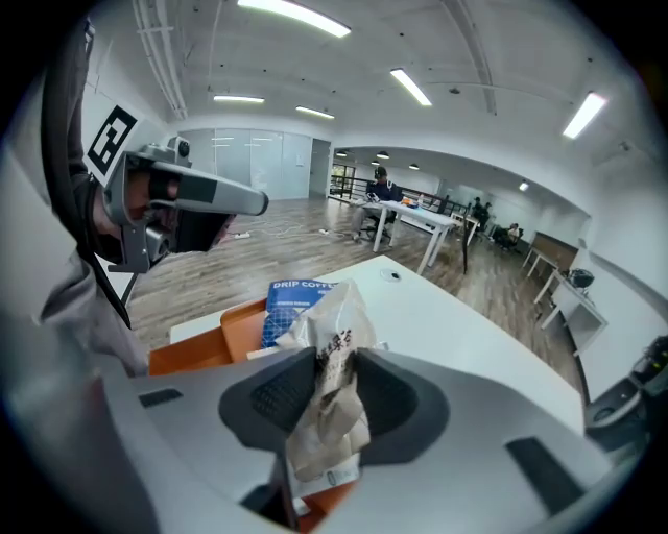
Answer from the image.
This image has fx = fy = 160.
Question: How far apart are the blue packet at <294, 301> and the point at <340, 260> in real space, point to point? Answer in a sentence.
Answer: The distance from the blue packet at <294, 301> to the point at <340, 260> is 183cm.

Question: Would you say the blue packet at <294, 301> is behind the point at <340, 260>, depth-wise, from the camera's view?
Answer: no

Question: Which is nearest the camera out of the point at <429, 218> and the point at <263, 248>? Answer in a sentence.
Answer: Looking at the point at <429, 218> and the point at <263, 248>, what sits nearer the lens is the point at <429, 218>.

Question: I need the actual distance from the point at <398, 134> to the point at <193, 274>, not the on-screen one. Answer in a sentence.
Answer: From the point at <398, 134> to the point at <193, 274> it is 541cm.

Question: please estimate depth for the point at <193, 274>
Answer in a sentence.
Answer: The distance from the camera to the point at <193, 274> is 136cm.

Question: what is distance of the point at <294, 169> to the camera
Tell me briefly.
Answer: The camera is separated from the point at <294, 169> by 476cm.

